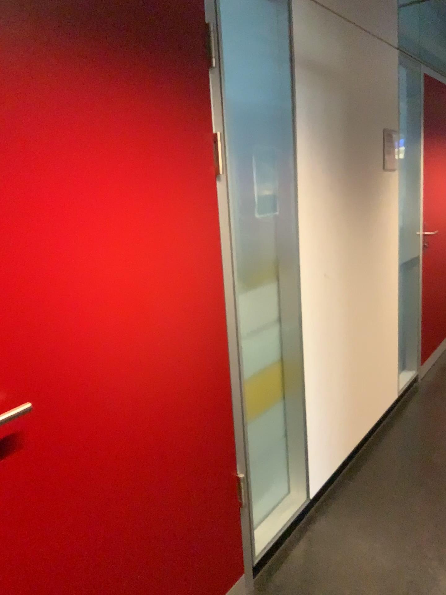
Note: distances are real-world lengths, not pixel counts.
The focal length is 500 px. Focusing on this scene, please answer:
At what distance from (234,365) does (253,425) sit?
41 cm

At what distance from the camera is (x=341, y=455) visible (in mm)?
2521

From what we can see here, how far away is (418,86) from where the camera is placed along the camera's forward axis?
3209 mm

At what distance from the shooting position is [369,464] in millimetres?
2609

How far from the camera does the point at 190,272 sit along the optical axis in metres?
1.47

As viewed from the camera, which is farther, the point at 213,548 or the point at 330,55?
the point at 330,55

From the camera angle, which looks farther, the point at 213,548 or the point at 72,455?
the point at 213,548

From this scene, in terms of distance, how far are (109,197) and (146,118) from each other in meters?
0.24

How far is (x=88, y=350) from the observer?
118 centimetres

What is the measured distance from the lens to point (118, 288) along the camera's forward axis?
1245 mm

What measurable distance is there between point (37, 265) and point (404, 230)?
285cm

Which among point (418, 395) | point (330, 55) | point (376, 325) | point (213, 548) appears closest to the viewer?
point (213, 548)

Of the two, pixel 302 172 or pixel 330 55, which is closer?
pixel 302 172

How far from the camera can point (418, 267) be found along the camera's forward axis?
11.4ft

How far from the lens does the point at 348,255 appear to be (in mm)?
2441

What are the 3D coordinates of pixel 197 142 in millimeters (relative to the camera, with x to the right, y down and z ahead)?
(-72, -435, 1455)

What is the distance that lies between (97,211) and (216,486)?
3.26 feet

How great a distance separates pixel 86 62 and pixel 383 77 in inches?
81.1

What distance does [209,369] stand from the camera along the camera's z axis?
1.58m

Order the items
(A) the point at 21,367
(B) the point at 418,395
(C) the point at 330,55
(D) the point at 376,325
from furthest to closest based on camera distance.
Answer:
(B) the point at 418,395
(D) the point at 376,325
(C) the point at 330,55
(A) the point at 21,367

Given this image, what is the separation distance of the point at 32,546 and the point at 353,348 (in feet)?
6.07

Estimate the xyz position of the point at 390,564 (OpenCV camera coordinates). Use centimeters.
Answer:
(64, 105, 191)

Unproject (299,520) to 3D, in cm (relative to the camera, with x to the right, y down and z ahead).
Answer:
(34, 101, 220)
